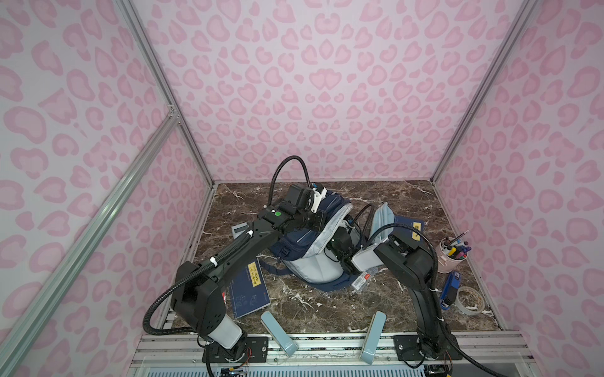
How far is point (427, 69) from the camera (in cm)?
86.1
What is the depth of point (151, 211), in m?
0.839
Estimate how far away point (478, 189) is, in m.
0.973
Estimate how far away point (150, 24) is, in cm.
74.5
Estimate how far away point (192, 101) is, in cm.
94.0
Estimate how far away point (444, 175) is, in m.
1.193
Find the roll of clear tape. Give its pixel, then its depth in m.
(470, 301), 0.844 m
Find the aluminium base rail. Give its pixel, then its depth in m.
(331, 347), 0.765 m
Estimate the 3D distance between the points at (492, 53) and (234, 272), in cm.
107.9
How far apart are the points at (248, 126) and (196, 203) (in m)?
0.464
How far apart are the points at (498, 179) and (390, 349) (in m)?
0.716
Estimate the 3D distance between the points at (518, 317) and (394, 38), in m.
1.026
